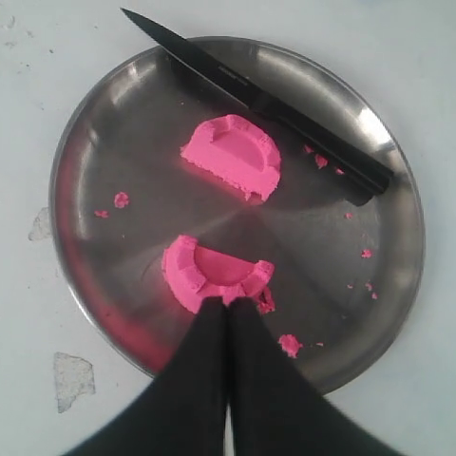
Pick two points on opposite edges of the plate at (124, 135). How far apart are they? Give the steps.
Actual span ≈ 26.9 cm
Edges: (50, 190), (422, 231)
Apparent span = √((422 - 50)² + (231 - 190)²) = 374 px
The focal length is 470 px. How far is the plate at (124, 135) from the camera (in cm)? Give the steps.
Distance = focal length × actual span / apparent span = 470 × 26.9 / 374 = 33.8 cm
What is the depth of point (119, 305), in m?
0.284
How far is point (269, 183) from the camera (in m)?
0.328
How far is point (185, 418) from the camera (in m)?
0.067
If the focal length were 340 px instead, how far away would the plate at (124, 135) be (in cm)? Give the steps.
Distance = focal length × actual span / apparent span = 340 × 26.9 / 374 = 24.5 cm
